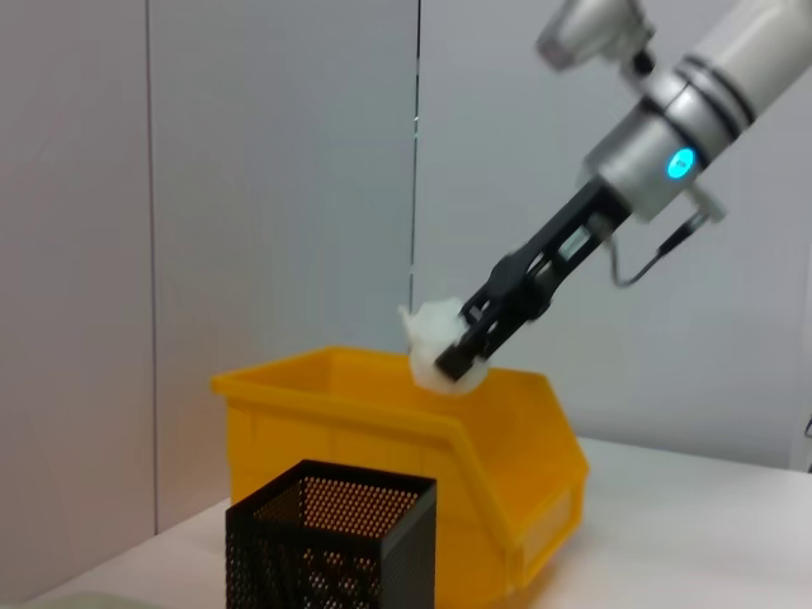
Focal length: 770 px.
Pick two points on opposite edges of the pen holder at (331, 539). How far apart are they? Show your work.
True size ≈ 9.5 cm
Edges: (226, 534), (435, 534)
Size in pixels = 435 - 226 = 209 px
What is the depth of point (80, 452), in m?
0.490
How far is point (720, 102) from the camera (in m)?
0.434
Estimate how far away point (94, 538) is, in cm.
50.6
